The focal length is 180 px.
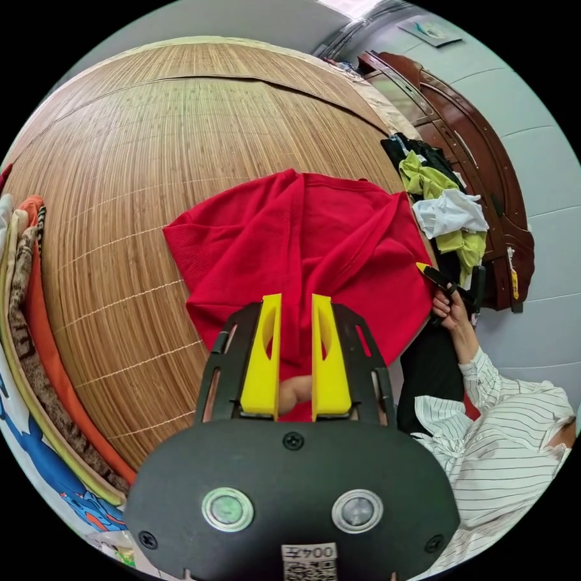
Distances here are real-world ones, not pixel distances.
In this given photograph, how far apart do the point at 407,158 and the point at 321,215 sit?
0.884m

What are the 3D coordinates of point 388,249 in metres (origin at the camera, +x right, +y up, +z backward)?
(0.263, 0.115, -0.439)

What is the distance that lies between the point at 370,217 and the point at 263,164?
0.325 m

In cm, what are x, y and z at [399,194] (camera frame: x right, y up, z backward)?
(42.1, 37.8, -57.1)

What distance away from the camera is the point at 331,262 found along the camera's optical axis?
13.56 inches

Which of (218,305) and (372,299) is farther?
(372,299)

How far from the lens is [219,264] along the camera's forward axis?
0.248 metres

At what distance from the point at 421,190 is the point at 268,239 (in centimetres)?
89.0

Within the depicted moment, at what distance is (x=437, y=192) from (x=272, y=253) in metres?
0.963

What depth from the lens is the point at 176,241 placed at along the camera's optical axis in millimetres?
235

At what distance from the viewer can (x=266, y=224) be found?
11.41 inches

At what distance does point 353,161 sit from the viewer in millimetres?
516

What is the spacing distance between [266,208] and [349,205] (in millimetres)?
261

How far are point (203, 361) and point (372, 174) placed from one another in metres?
0.769

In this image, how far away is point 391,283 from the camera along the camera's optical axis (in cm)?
46.0

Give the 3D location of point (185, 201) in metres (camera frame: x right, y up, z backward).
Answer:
(-0.180, 0.154, -0.259)

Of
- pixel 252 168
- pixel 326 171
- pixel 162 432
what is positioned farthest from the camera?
pixel 326 171

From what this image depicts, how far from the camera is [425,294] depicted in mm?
521

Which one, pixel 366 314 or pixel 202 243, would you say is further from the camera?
pixel 366 314

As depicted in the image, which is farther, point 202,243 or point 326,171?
point 326,171

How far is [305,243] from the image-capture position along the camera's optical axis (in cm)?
34.3

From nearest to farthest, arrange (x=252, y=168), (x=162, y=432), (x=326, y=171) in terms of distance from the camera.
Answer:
(x=162, y=432) < (x=252, y=168) < (x=326, y=171)

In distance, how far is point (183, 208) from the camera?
0.257 meters
